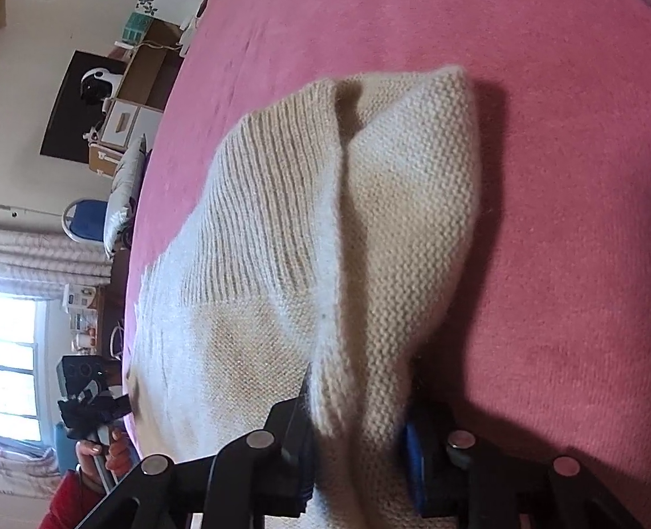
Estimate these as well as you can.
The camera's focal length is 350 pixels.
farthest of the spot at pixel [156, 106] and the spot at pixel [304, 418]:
the spot at pixel [156, 106]
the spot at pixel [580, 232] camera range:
7.7 cm
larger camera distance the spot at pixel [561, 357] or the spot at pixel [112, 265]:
the spot at pixel [112, 265]
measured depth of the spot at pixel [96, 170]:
188.8 cm
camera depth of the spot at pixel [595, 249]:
7.3 cm
